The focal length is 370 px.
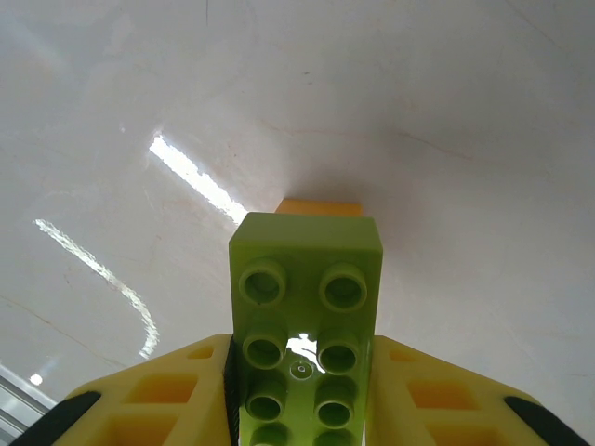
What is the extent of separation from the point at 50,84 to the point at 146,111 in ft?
0.137

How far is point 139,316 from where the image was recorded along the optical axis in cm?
18.5

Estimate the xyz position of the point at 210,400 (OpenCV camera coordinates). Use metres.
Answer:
(-0.015, 0.030, 0.062)

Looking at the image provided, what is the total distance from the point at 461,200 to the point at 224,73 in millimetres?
99

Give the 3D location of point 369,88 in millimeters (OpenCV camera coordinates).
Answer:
(26, -47, 126)

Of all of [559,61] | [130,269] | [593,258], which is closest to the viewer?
[559,61]

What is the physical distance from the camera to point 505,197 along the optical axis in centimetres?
13.2

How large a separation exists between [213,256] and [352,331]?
3.92 inches

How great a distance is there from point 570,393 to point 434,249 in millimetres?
93

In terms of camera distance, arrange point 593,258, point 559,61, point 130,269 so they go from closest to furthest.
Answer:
point 559,61
point 593,258
point 130,269

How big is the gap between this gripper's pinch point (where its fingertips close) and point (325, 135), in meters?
0.078

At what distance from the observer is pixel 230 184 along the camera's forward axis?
0.489 feet

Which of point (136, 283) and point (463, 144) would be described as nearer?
point (463, 144)

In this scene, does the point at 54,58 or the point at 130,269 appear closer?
the point at 54,58

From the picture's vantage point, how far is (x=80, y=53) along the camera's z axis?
0.456 ft

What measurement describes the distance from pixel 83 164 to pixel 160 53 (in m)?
0.061

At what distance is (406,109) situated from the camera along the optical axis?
0.415 ft

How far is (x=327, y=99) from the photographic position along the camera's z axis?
0.130 meters

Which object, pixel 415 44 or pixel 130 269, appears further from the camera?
pixel 130 269

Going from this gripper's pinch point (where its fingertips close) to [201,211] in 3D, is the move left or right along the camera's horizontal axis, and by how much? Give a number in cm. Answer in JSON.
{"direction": "left", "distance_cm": 4.2}

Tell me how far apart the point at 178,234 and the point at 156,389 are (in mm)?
98

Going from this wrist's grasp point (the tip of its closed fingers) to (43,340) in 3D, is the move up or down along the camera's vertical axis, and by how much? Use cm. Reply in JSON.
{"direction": "down", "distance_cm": 3.3}

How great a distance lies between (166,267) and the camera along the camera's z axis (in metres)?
0.170

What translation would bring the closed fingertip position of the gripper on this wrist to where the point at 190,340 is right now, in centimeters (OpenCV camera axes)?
(-5.5, 2.6, 9.1)

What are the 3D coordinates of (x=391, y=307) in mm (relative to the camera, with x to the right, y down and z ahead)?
(42, 36, 158)

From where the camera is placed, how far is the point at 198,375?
0.070 metres

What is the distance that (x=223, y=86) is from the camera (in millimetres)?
135
